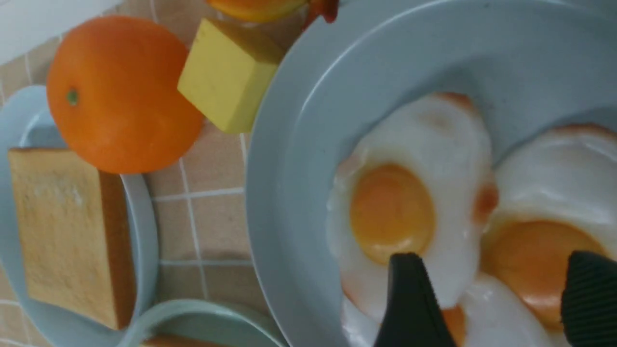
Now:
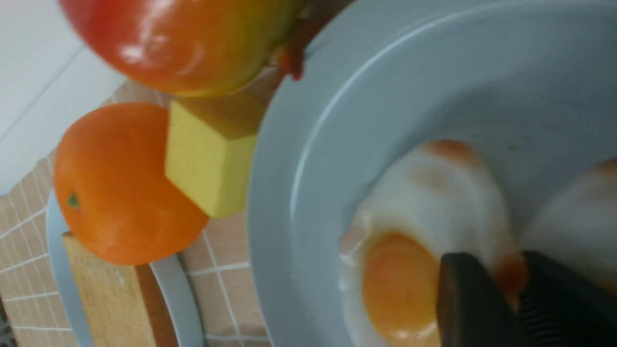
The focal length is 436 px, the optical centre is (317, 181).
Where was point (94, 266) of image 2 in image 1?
[44, 184]
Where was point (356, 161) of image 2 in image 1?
[357, 102]
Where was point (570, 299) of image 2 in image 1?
on the gripper
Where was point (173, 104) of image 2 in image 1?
[204, 21]
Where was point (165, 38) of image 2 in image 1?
out of view
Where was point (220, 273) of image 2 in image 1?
[190, 199]
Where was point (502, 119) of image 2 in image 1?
[487, 79]
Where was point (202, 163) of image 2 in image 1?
[221, 79]
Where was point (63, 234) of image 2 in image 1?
[11, 149]
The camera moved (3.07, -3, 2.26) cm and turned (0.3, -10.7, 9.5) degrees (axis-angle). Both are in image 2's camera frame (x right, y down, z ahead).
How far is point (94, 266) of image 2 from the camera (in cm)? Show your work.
Match in image 1: (44, 184)
Lens distortion: small
With the camera's turn undone = (44, 184) rotated by (-0.3, 10.7, -9.5) degrees = (150, 221)
Shift in x = 150 - 94 = 56 px
Pixels from centre = 150 - 317 = -167 px
Depth = (focal length * move right - pixels from centre * move ahead) / shift = (436 * 3.07 - (-167) * 2.26) / 56 = (1338.52 - (-377.42)) / 56 = 1715.94 / 56 = 30.6 cm
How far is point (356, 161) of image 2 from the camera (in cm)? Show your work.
Match in image 1: (357, 102)
Lens distortion: small
With the camera's turn undone = (357, 102) rotated by (-0.3, 10.7, -9.5) degrees = (427, 89)
Shift in y = 89 - 161 = -72 px
Pixels from centre = 89 - 181 = -92 px
Depth = (focal length * move down - pixels from centre * move ahead) / shift = (436 * (-3) - (-92) * 2.26) / (-72) = (-1308 - (-207.92)) / (-72) = -1100.08 / (-72) = 15.3 cm
